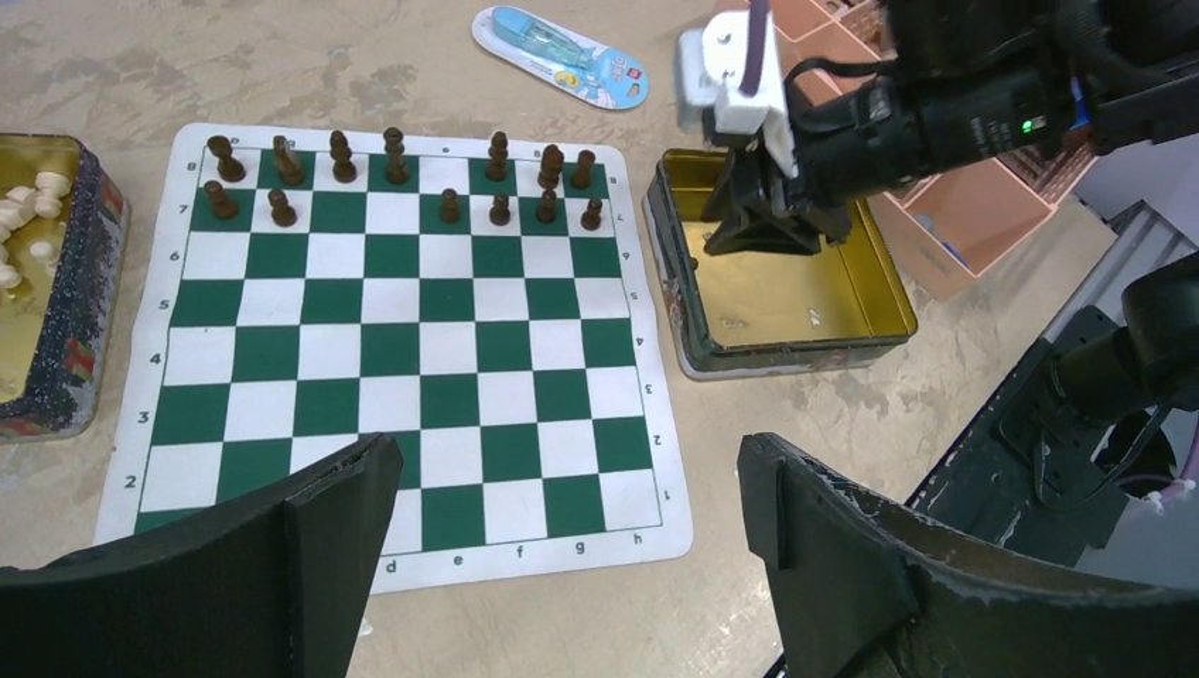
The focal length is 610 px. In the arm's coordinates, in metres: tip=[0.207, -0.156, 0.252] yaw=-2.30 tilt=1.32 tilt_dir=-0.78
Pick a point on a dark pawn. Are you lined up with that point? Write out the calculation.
Dark pawn: pixel (222, 204)
Going straight down, the gripper lands at: (509, 575)
Error right in the image ≈ -0.211 m
Error up in the image ≈ 0.227 m
Image right, in the arm's axes = (cos(yaw), sin(yaw)) = (cos(-2.30), sin(-2.30)) = (-0.666, -0.746)
Image up, in the arm's axes = (-sin(yaw), cos(yaw)) = (0.746, -0.666)
Move = error right * image right + error up * image up = -0.211 * (-0.666, -0.746) + 0.227 * (0.746, -0.666) = (0.310, 0.006) m
New position = tip + move = (0.207, -0.156) + (0.310, 0.006) = (0.517, -0.150) m
Distance to move = sqrt(0.310^2 + 0.006^2) = 0.310 m
Lined up (within 0.02 m)? 0.310 >= 0.02, so no
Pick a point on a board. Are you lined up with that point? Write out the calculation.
Board: pixel (347, 325)
Going straight down, the gripper lands at: (509, 575)
Error right in the image ≈ -0.118 m
Error up in the image ≈ 0.150 m
Image right, in the arm's axes = (cos(yaw), sin(yaw)) = (cos(-2.30), sin(-2.30)) = (-0.666, -0.746)
Image up, in the arm's axes = (-sin(yaw), cos(yaw)) = (0.746, -0.666)
Move = error right * image right + error up * image up = -0.118 * (-0.666, -0.746) + 0.150 * (0.746, -0.666) = (0.190, -0.012) m
New position = tip + move = (0.207, -0.156) + (0.190, -0.012) = (0.397, -0.168) m
Distance to move = sqrt(0.190^2 + (-0.012)^2) = 0.190 m
Lined up (within 0.02 m)? 0.190 >= 0.02, so no
